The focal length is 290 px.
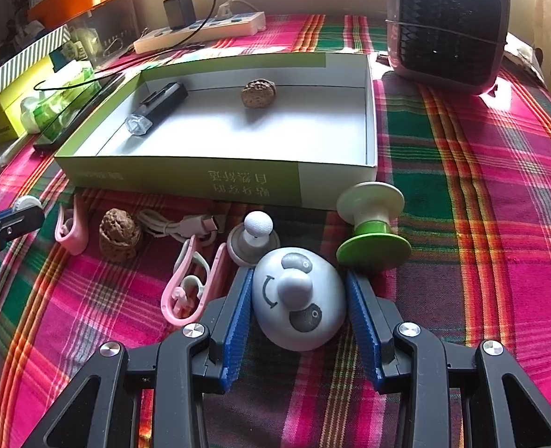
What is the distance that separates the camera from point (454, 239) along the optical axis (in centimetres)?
13.4

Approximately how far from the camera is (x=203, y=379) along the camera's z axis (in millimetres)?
69

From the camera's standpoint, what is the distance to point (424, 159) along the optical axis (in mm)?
171

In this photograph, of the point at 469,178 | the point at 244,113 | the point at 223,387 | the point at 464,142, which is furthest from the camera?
the point at 244,113

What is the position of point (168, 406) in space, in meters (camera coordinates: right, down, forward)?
(-0.025, 0.042, 0.053)

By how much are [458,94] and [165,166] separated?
26.5 cm

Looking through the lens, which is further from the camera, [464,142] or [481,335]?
[464,142]

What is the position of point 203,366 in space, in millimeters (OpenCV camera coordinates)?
(-21, 40, 72)

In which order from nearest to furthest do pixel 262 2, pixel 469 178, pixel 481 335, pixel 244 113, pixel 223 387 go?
pixel 223 387
pixel 481 335
pixel 469 178
pixel 244 113
pixel 262 2

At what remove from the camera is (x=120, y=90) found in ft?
0.781

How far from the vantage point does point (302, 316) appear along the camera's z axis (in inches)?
4.13

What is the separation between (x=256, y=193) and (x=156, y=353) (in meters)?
0.101

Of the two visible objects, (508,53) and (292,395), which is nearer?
(292,395)

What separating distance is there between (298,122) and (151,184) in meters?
0.116

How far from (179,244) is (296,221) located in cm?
6.8

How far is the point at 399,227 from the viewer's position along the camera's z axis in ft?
0.467

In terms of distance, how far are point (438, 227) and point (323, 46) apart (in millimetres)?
292

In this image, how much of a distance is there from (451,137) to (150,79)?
30.2cm

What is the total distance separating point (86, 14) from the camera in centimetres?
36.9

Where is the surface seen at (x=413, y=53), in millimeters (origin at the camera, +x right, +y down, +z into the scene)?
(125, -155, 206)

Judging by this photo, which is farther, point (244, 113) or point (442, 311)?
point (244, 113)

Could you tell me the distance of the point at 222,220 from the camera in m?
0.160

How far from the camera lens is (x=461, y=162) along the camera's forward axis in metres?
0.164
